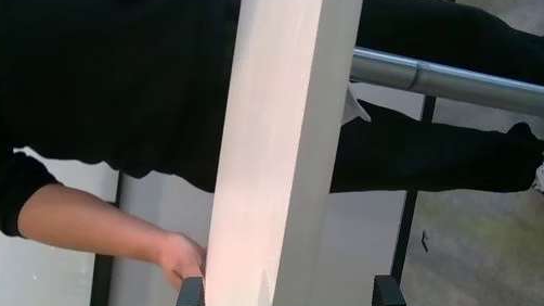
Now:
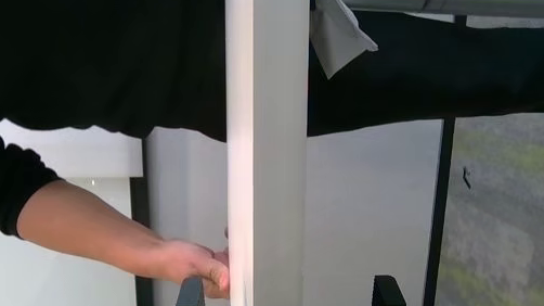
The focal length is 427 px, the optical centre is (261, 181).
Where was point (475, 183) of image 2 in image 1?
[432, 248]
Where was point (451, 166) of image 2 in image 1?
[411, 229]
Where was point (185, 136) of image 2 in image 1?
hidden
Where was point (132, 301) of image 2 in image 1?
out of view
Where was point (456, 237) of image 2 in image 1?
[410, 297]
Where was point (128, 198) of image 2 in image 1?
hidden
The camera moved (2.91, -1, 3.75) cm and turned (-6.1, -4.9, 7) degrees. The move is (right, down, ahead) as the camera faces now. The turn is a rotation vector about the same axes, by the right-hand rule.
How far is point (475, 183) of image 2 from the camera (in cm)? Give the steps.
Match in image 1: (432, 248)
Lens distortion: small
Corrected for the turn = (432, 248) rotated by (6.1, 4.9, -7) degrees = (479, 180)
Parallax in x = 479 - 475 = 4 px, too small to triangulate
Depth by eye ≈ 129.2 cm
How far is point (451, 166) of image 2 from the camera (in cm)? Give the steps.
Match in image 1: (411, 229)
Lens distortion: small
Corrected for the turn = (411, 229) rotated by (6.1, 4.9, -7) degrees = (455, 163)
Parallax in x = 455 - 451 = 4 px, too small to triangulate
Depth by eye ≈ 141.4 cm
